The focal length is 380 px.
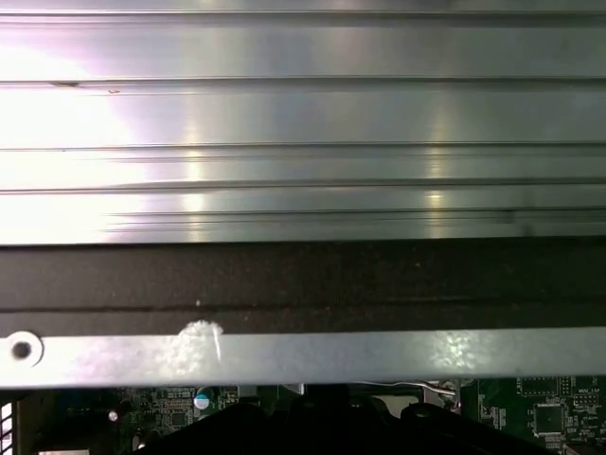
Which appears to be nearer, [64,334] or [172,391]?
[64,334]

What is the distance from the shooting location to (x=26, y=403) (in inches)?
6.39

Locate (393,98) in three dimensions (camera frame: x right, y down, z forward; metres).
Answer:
(0.054, -0.080, 0.222)

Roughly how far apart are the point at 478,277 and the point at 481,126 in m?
0.21

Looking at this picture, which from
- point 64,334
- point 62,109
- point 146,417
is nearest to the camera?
point 64,334

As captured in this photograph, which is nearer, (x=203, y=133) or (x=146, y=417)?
(x=146, y=417)

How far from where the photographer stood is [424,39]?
0.22 metres

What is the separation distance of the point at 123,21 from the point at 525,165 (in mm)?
252

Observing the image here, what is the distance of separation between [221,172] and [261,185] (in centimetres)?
2.6

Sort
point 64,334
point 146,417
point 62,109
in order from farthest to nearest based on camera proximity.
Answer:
point 62,109 > point 146,417 > point 64,334

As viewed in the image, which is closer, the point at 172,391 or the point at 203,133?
the point at 172,391

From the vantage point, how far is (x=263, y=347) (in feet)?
0.16

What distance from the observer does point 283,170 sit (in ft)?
0.74

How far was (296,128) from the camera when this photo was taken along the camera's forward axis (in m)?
0.22

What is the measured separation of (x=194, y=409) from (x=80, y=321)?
169 millimetres

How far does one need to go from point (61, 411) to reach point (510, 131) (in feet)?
0.95

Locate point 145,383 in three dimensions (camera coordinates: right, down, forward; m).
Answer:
(-0.021, 0.020, 0.049)

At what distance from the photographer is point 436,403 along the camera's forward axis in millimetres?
191

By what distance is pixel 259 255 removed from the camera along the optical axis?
0.163 feet

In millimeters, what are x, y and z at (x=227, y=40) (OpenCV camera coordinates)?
(-44, -113, 218)

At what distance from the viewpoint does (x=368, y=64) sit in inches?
8.69

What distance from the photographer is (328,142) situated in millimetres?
224

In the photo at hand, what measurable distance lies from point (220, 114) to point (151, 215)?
0.07 metres
